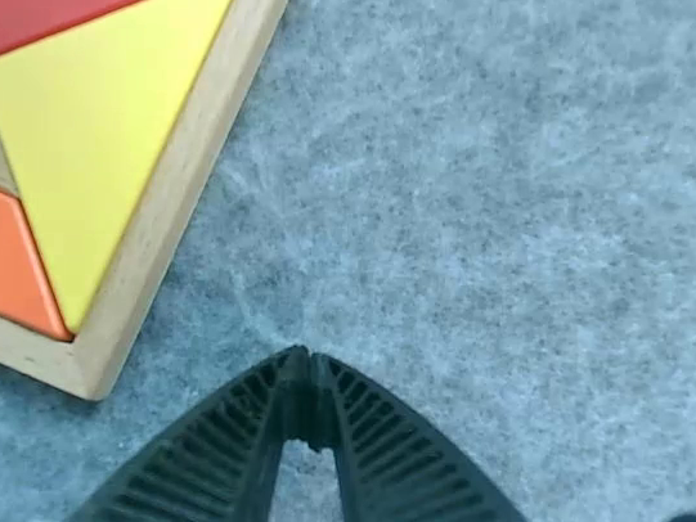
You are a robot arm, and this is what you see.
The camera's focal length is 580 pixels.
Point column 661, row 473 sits 132 mm from the camera.
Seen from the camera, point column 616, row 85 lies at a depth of 145 mm.
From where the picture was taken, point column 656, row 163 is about 142 mm away.
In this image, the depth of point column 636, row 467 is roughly 133 mm.
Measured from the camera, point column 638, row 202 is 141 mm away.
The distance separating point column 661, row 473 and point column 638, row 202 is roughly 63 mm.
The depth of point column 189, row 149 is 134 mm.
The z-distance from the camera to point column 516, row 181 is 142 mm.
